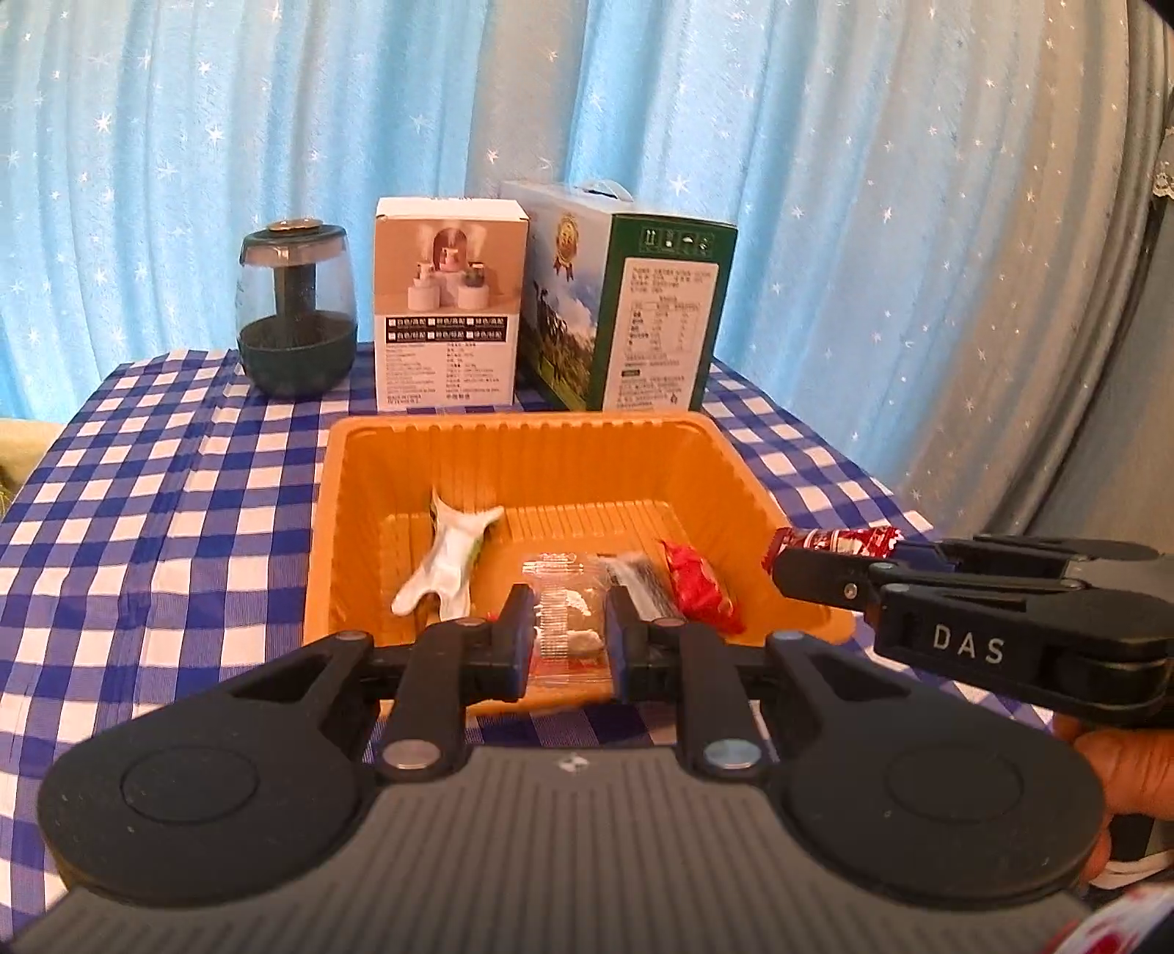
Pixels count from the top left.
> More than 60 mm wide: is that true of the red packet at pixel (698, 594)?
No
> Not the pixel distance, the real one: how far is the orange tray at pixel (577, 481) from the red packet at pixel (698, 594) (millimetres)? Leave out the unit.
129
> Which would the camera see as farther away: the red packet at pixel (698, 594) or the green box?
green box
